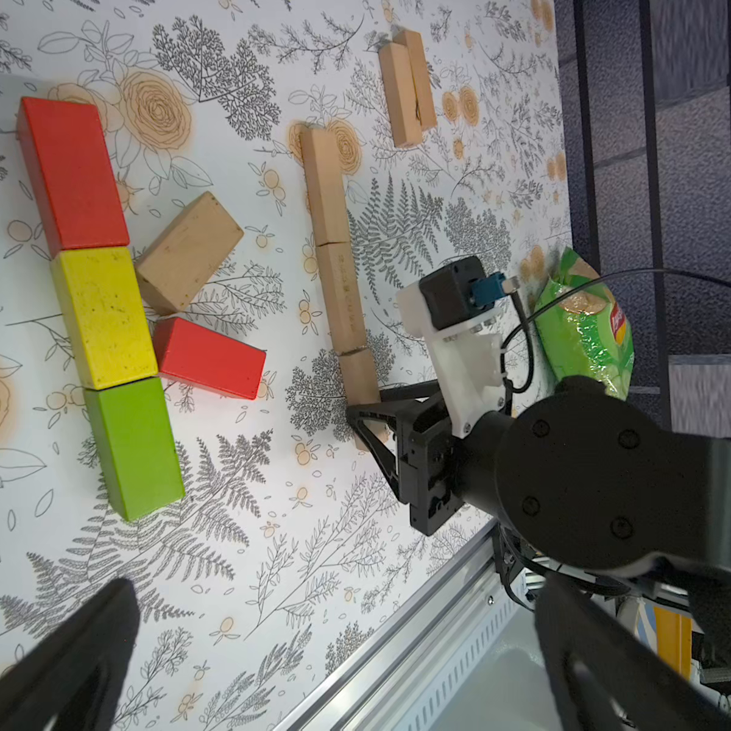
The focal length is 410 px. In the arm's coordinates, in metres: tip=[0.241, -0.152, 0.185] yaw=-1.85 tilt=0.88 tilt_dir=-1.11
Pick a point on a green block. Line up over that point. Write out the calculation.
Green block: pixel (127, 409)
Where the gripper would land: (139, 493)
Gap right in the image ≈ -0.007 m
Gap up in the image ≈ 0.039 m
Image right, in the arm's axes = (cos(yaw), sin(yaw)) = (cos(-1.85), sin(-1.85)) = (-0.276, -0.961)
Image up, in the arm's axes = (-sin(yaw), cos(yaw)) = (0.961, -0.276)
Move = gap right × image right + gap up × image up = -0.007 × (-0.276, -0.961) + 0.039 × (0.961, -0.276) = (0.039, -0.004) m
Target = tip + move = (0.241, -0.152) + (0.039, -0.004) = (0.280, -0.156) m
Distance to move = √(0.039² + (-0.004)²) = 0.039 m
Lined up to begin with (within 0.02 m)? 0.039 ≥ 0.02, so no
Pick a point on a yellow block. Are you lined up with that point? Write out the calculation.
Yellow block: pixel (95, 280)
Where the gripper would land: (139, 493)
Gap right in the image ≈ -0.024 m
Gap up in the image ≈ 0.093 m
Image right, in the arm's axes = (cos(yaw), sin(yaw)) = (cos(-1.85), sin(-1.85)) = (-0.276, -0.961)
Image up, in the arm's axes = (-sin(yaw), cos(yaw)) = (0.961, -0.276)
Move = gap right × image right + gap up × image up = -0.024 × (-0.276, -0.961) + 0.093 × (0.961, -0.276) = (0.096, -0.003) m
Target = tip + move = (0.241, -0.152) + (0.096, -0.003) = (0.337, -0.155) m
Distance to move = √(0.096² + (-0.003)²) = 0.096 m
Lined up (within 0.02 m)? 0.096 ≥ 0.02, so no
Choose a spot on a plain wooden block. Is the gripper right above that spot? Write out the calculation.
Plain wooden block: pixel (200, 237)
Where the gripper would land: (139, 493)
Gap right in the image ≈ 0.025 m
Gap up in the image ≈ 0.124 m
Image right, in the arm's axes = (cos(yaw), sin(yaw)) = (cos(-1.85), sin(-1.85)) = (-0.276, -0.961)
Image up, in the arm's axes = (-sin(yaw), cos(yaw)) = (0.961, -0.276)
Move = gap right × image right + gap up × image up = 0.025 × (-0.276, -0.961) + 0.124 × (0.961, -0.276) = (0.112, -0.058) m
Target = tip + move = (0.241, -0.152) + (0.112, -0.058) = (0.353, -0.210) m
Distance to move = √(0.112² + (-0.058)²) = 0.126 m
Lined up (within 0.02 m)? 0.126 ≥ 0.02, so no
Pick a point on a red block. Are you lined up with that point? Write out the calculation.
Red block: pixel (58, 128)
Where the gripper would land: (139, 493)
Gap right in the image ≈ -0.040 m
Gap up in the image ≈ 0.153 m
Image right, in the arm's axes = (cos(yaw), sin(yaw)) = (cos(-1.85), sin(-1.85)) = (-0.276, -0.961)
Image up, in the arm's axes = (-sin(yaw), cos(yaw)) = (0.961, -0.276)
Move = gap right × image right + gap up × image up = -0.040 × (-0.276, -0.961) + 0.153 × (0.961, -0.276) = (0.158, -0.004) m
Target = tip + move = (0.241, -0.152) + (0.158, -0.004) = (0.399, -0.156) m
Distance to move = √(0.158² + (-0.004)²) = 0.158 m
Lined up (within 0.02 m)? 0.158 ≥ 0.02, so no
